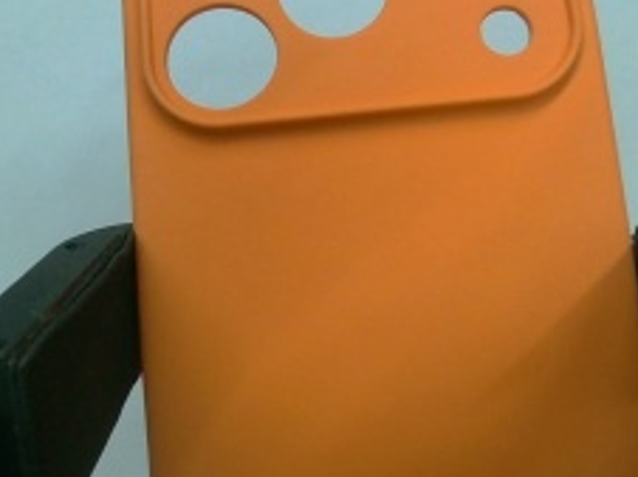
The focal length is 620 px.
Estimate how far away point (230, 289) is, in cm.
8.4
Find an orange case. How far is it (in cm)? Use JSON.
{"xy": [402, 399], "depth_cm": 8.2}
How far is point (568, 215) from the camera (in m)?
0.084
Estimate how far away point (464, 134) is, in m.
0.085
